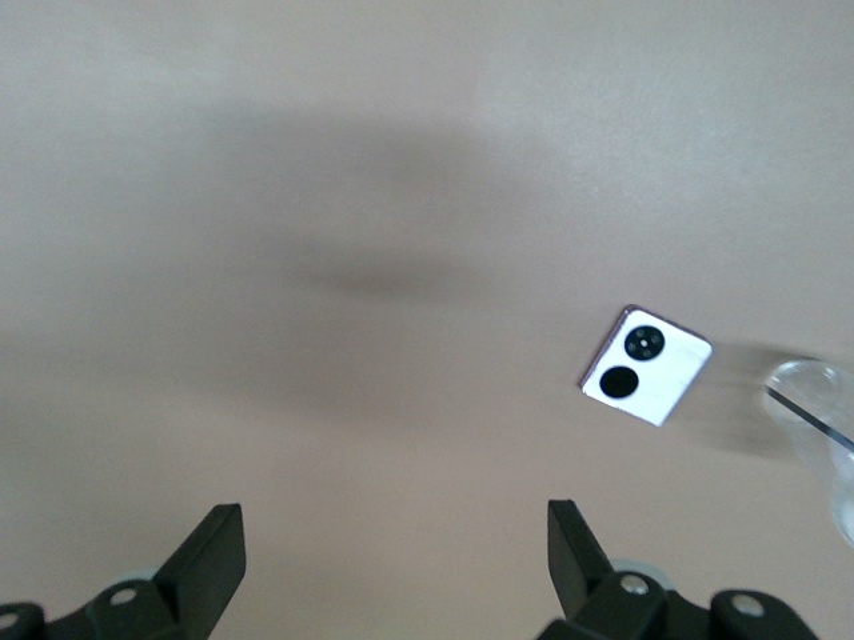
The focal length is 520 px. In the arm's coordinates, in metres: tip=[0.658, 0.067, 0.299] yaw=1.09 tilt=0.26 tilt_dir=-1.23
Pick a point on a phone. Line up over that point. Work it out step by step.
Phone: at (650, 359)
Where the gripper would land: (476, 287)
Gap right in the image ≈ 0.148 m
Gap up in the image ≈ -0.057 m
Image right, in the arm's axes = (cos(yaw), sin(yaw)) = (cos(1.09), sin(1.09)) = (0.462, 0.887)
Image up, in the arm's axes = (-sin(yaw), cos(yaw)) = (-0.887, 0.462)
Move = gap right × image right + gap up × image up = 0.148 × (0.462, 0.887) + (-0.057) × (-0.887, 0.462) = (0.119, 0.105) m
Target = tip + move = (0.658, 0.067) + (0.119, 0.105) = (0.777, 0.172) m
Length of the move = √(0.119² + 0.105²) = 0.159 m
Lined up already (within 0.02 m)? 0.159 ≥ 0.02, so no
